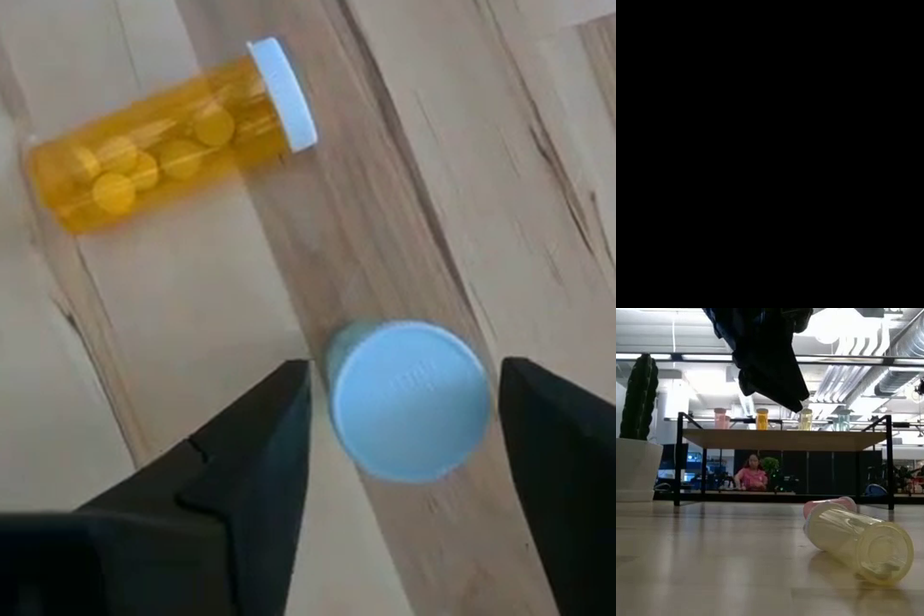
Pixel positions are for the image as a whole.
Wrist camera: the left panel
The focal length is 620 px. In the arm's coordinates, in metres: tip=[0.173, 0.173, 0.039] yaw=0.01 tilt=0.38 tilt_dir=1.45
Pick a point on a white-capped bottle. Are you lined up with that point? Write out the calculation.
White-capped bottle: at (403, 397)
Where the gripper would land: (416, 382)
Error right in the image ≈ -0.004 m
Error up in the image ≈ -0.002 m
Image right, in the arm's axes = (cos(yaw), sin(yaw)) = (cos(0.01), sin(0.01)) = (1.000, 0.010)
Image up, in the arm's axes = (-sin(yaw), cos(yaw)) = (-0.010, 1.000)
Move = error right × image right + error up × image up = -0.004 × (1.000, 0.010) + (-0.002) × (-0.010, 1.000) = (-0.004, -0.002) m
Goal = tip + move = (0.173, 0.173) + (-0.004, -0.002) = (0.169, 0.171) m
Distance to move = √((-0.004)² + (-0.002)²) = 0.004 m
Lined up (within 0.02 m)? 0.004 < 0.02, so yes
